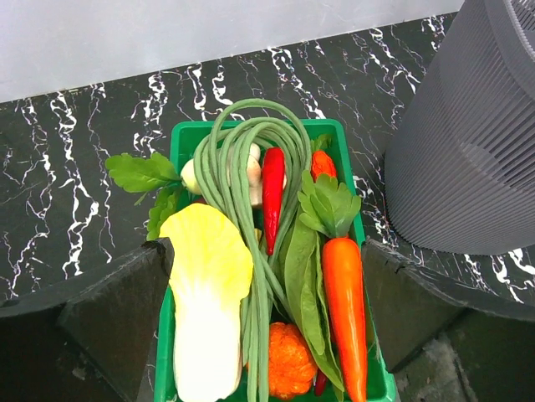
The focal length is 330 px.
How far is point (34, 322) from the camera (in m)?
0.064
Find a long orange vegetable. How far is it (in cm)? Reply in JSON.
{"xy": [340, 257], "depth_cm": 37.8}
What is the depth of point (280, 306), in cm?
38.8
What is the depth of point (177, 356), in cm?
33.6
